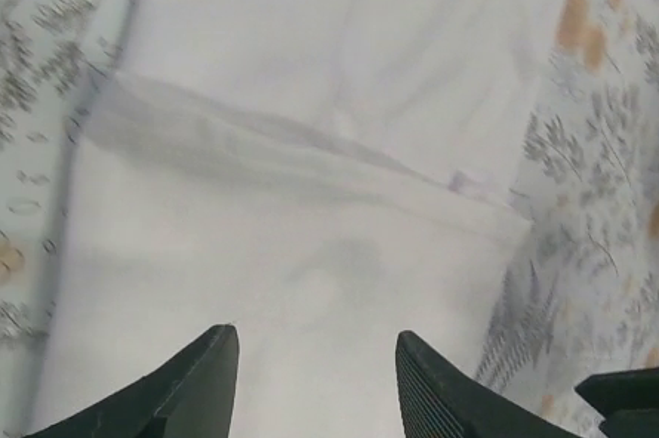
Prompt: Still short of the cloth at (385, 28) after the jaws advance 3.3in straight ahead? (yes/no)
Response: yes

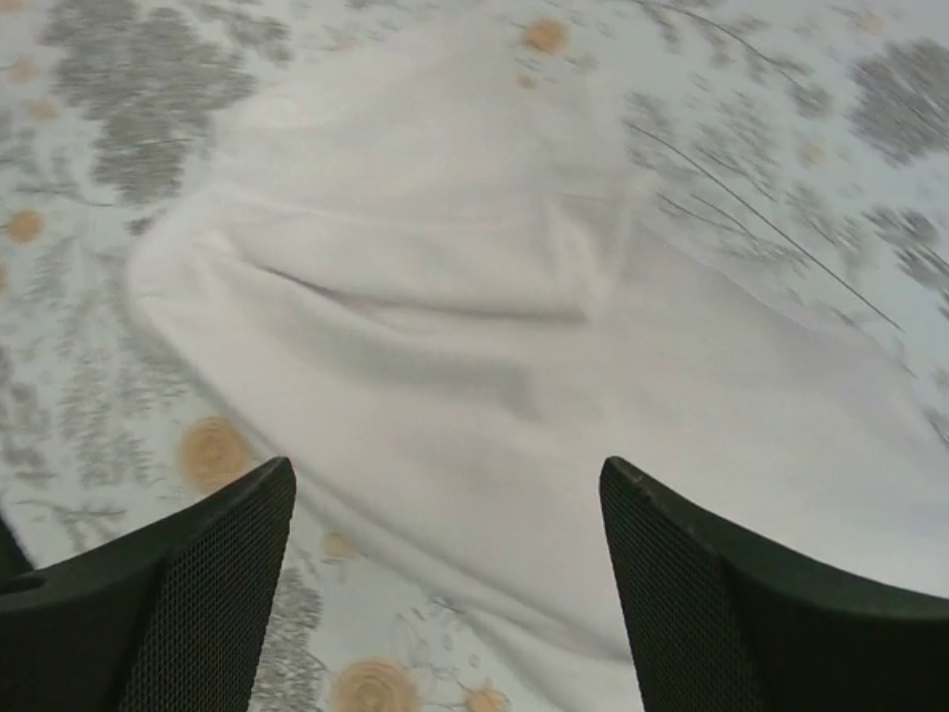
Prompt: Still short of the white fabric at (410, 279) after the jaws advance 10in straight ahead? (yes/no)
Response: no

